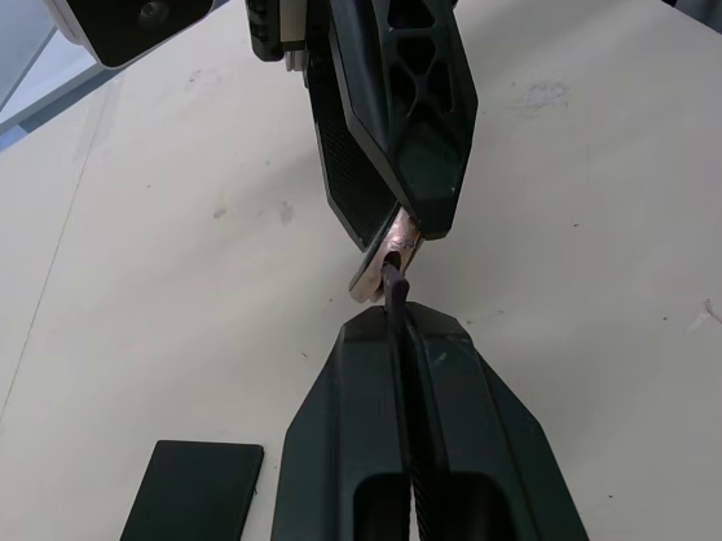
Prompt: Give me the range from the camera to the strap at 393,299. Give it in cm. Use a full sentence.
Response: In camera coordinates, the strap at 393,299 has a depth of 9.1cm.

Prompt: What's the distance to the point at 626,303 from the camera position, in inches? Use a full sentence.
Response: The distance from the camera to the point at 626,303 is 6.3in.

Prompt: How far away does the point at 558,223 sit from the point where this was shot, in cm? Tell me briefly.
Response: The point at 558,223 appears at a camera distance of 19.1cm.

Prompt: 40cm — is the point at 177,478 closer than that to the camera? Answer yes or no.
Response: yes

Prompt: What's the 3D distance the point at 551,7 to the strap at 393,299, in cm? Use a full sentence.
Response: In the real scene, the point at 551,7 and the strap at 393,299 are separated by 26.2cm, point to point.

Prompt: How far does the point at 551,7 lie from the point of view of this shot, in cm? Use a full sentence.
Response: The point at 551,7 has a depth from the camera of 28.0cm.

